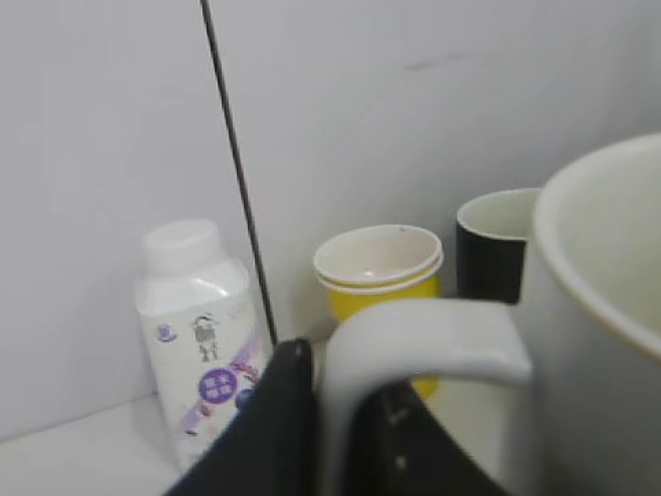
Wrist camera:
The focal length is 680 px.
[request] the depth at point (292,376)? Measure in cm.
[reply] 10.3 cm
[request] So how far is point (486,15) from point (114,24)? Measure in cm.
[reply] 23.4 cm
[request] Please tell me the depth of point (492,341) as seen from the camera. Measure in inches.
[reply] 3.7 in
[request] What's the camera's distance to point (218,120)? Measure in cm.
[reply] 39.6 cm
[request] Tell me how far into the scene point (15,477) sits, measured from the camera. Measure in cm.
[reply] 37.6 cm
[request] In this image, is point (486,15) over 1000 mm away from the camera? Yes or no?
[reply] no
